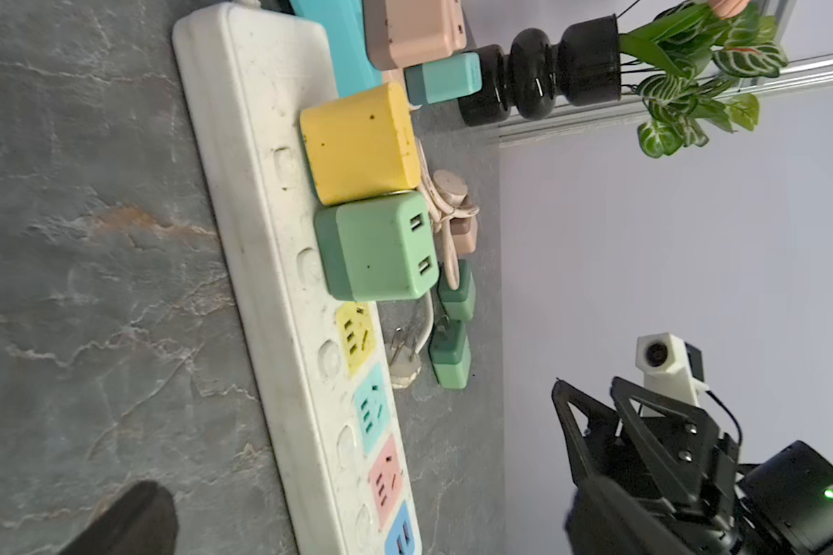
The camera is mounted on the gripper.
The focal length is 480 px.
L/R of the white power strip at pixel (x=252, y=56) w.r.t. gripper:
left
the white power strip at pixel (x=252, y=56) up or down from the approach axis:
up
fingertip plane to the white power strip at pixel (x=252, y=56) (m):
0.130
